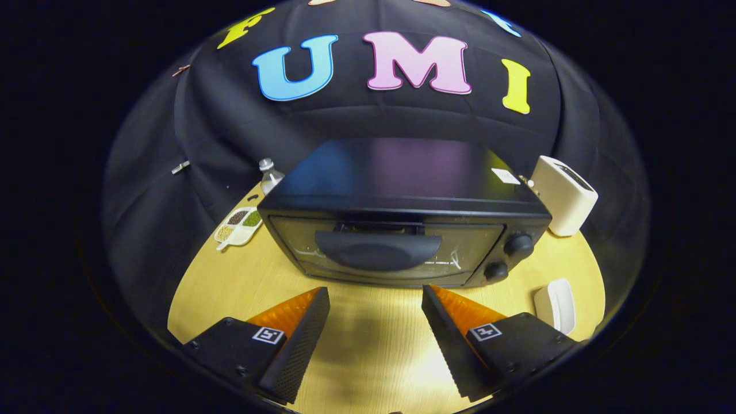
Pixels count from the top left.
The point at (232, 199) sits deeper in the scene than the point at (220, 148), by 186 mm.
Out of the point at (493, 322) and the point at (308, 224), closest to the camera is the point at (493, 322).
Relative to the camera, the point at (333, 115) is deeper than the toaster oven @ (402, 230) by 433 mm.
The distance between the camera and the point at (289, 323) comes out to 85 mm.
The point at (282, 121) is at a depth of 593 mm.
